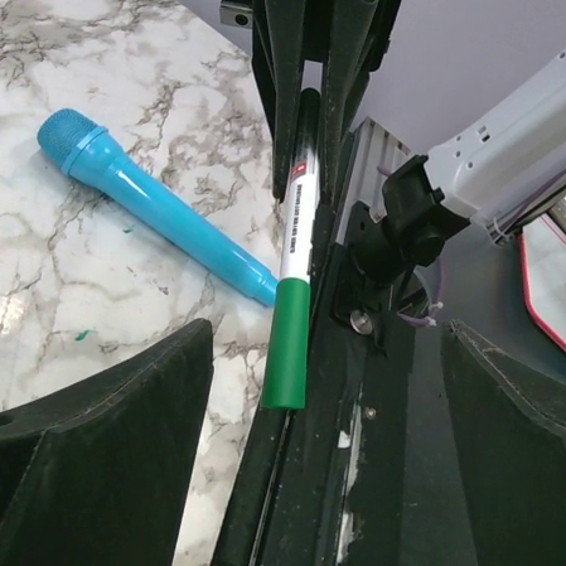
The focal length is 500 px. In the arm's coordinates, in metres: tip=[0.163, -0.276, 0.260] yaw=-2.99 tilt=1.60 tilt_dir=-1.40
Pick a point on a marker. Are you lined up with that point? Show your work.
Marker: pixel (288, 352)
Spot straight below the gripper: (102, 520)
Offset right in the picture ≈ -0.011 m (as if seen from straight overhead; perspective puts the point's pixel right of the landing spot)
Offset up in the picture ≈ -0.010 m (as if seen from straight overhead; perspective puts the point's pixel above the landing spot)
Picture right, in the arm's axes = (cos(yaw), sin(yaw)) = (cos(-2.99), sin(-2.99)) = (-0.989, -0.151)
Picture up, in the arm's axes = (-sin(yaw), cos(yaw)) = (0.151, -0.989)
Move = offset right · picture right + offset up · picture up = -0.011 · (-0.989, -0.151) + (-0.010) · (0.151, -0.989) = (0.009, 0.012) m
Target = tip + move = (0.163, -0.276) + (0.009, 0.012) = (0.172, -0.264) m
Distance to move = √(0.009² + 0.012²) = 0.015 m
Lined up (within 0.02 m)? 0.015 < 0.02, so yes
